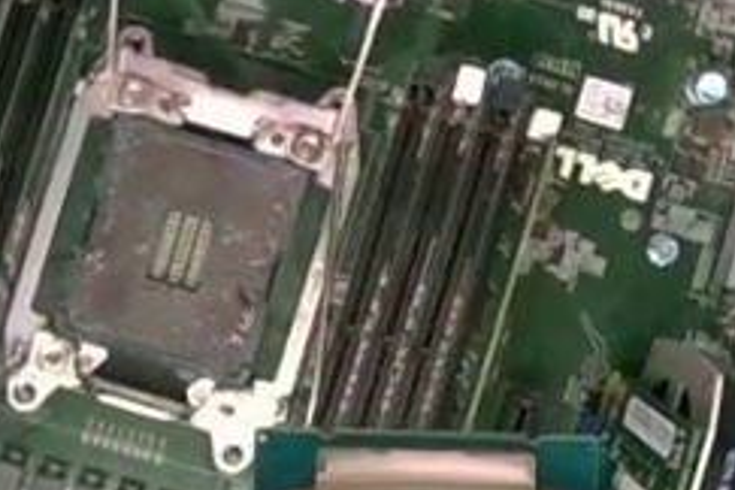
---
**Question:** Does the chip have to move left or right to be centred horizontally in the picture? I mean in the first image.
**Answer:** Right

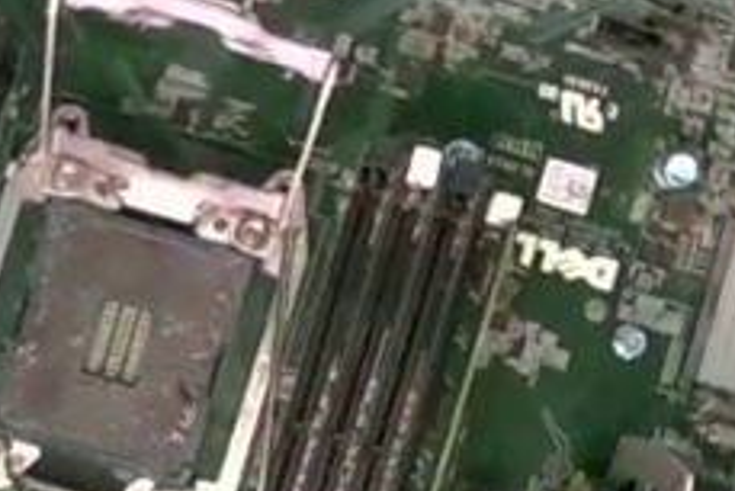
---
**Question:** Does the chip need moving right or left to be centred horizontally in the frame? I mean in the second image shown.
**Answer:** Right

